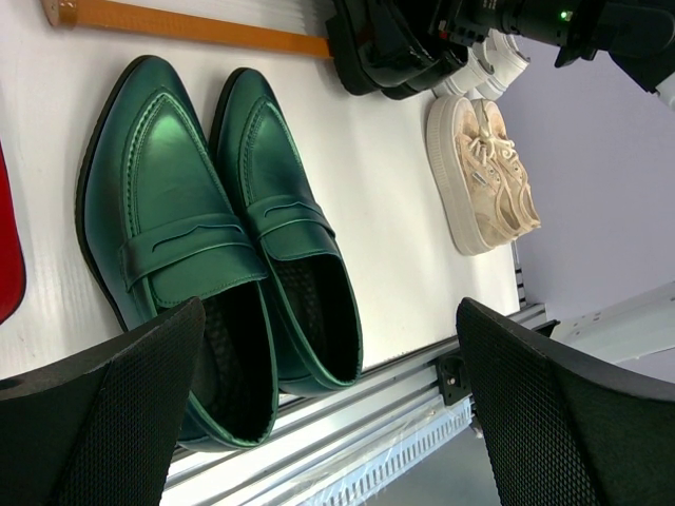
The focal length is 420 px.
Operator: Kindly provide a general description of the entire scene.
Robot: The camera looks down at a white surface on which several pairs of shoes are placed, with a shiny green pair nearest to the camera. Two dark, textured gripper fingers extend into the lower part of the view, and metal rails run along the edge of the surface. Part of a black robotic device is visible at the upper right.
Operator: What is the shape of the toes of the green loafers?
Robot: Pointed
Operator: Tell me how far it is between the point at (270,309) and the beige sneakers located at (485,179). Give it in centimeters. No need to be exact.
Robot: Best guess: 41 centimeters.
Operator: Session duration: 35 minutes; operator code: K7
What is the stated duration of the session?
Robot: 35 minutes
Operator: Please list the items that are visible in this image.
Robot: The image shows several pairs of shoes, an orange-brown strip, part of a red object, a white surface, metal rails, dark gripper fingers and part of a black robotic device.
